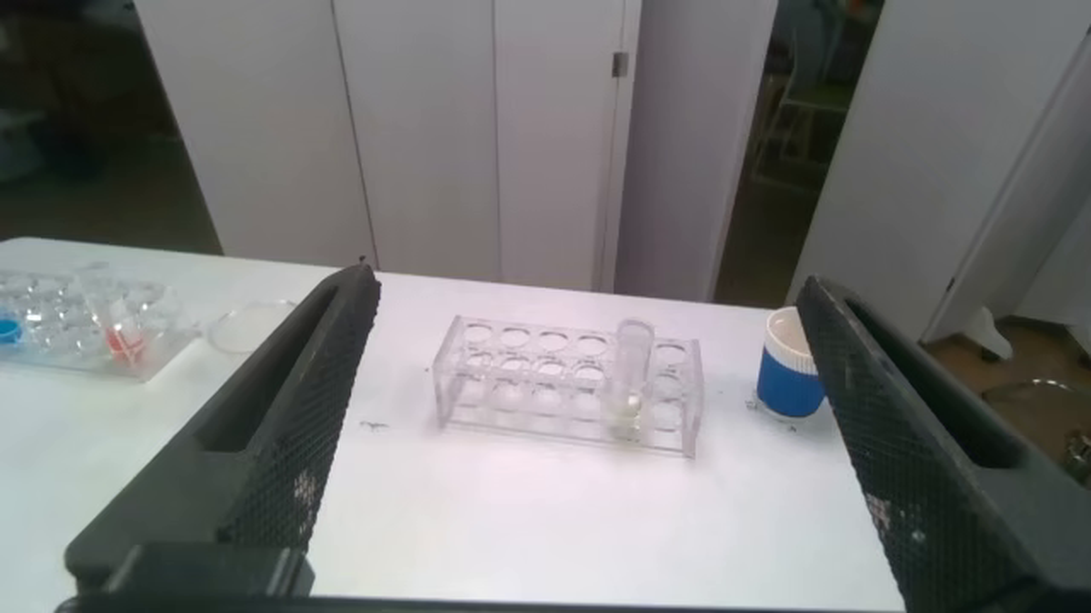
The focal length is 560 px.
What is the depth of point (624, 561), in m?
0.42
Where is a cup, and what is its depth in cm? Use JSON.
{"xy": [790, 385], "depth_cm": 50.0}
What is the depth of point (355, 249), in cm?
166.8
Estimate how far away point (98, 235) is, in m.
2.55
